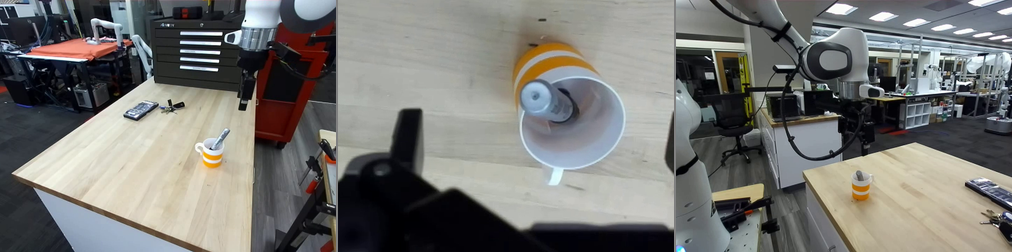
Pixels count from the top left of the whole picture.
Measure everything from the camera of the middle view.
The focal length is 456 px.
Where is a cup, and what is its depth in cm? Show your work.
Location: (583, 145)
Edges: (525, 52), (598, 161)
Size in the image = √((598 − 525)² + (161 − 52)²) = 131 px
Real size ≈ 10.3 cm
Distance = focal length × real size / size in the image = 456 × 10.3 / 131 = 35.9 cm
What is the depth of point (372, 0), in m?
0.362
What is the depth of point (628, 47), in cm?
37.8
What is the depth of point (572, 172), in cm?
42.4
